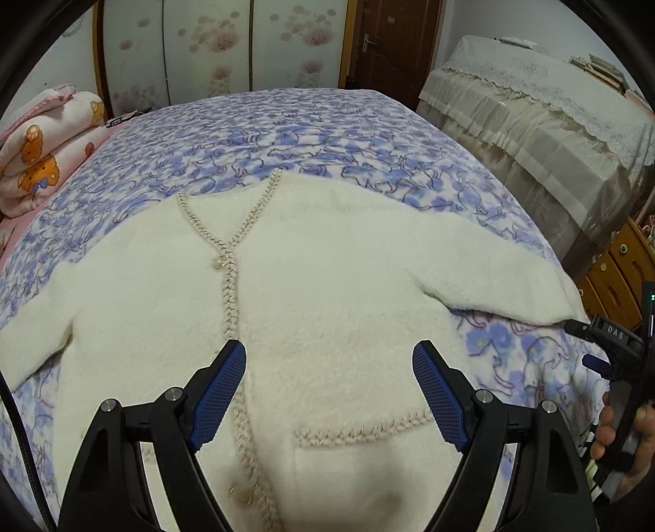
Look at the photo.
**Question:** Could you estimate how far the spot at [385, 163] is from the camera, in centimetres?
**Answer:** 53.1 centimetres

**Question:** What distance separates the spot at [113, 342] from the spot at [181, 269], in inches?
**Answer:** 5.4 inches

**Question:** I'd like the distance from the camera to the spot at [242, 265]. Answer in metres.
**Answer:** 0.310 metres

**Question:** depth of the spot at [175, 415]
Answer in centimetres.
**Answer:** 6.2 centimetres

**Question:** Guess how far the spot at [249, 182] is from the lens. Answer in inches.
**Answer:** 17.2 inches

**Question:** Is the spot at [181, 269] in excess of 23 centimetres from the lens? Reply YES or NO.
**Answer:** YES

